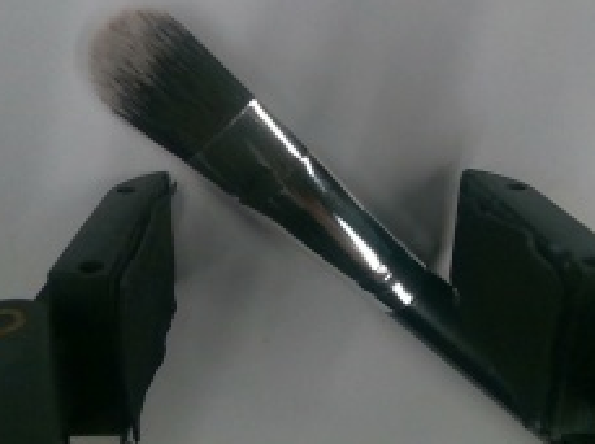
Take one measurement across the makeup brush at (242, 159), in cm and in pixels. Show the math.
True size ≈ 8.0 cm
Endpoints: (105, 27), (452, 362)
Size in the image = √((452 - 105)² + (362 - 27)²) = 482 px
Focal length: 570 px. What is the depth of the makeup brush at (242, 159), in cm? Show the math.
Depth = focal length × true size / size in the image = 570 × 8.0 / 482 = 9.5 cm
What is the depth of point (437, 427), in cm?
12.6
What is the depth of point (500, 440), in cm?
12.9
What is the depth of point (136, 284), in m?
0.070
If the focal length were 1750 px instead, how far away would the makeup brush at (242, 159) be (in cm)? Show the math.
Depth = focal length × true size / size in the image = 1750 × 8.0 / 482 = 29.0 cm
